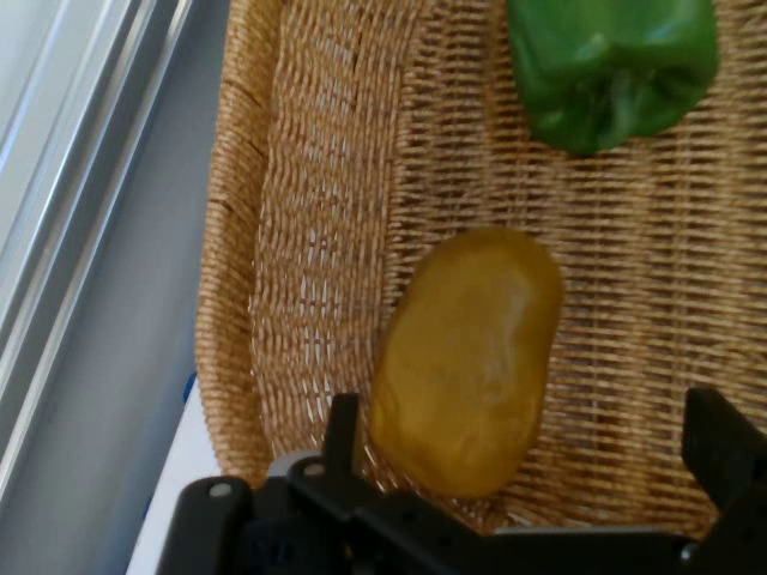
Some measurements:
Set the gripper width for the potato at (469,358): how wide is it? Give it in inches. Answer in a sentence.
To grasp the potato at (469,358), the gripper must open about 2.2 in.
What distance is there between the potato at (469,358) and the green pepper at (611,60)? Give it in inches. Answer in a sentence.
The Euclidean distance from the potato at (469,358) to the green pepper at (611,60) measures 4.1 in.
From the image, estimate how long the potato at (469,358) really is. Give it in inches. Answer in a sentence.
The object referred to as the potato at (469,358) is roughly 3.6 in long.
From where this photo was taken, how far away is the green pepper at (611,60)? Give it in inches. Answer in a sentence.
From where the picture was taken, the green pepper at (611,60) is about 9.0 in away.
